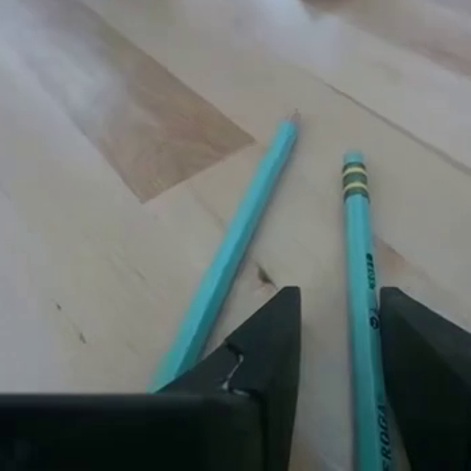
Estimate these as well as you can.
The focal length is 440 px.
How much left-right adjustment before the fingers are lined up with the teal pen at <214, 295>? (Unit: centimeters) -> left 2.9 centimeters
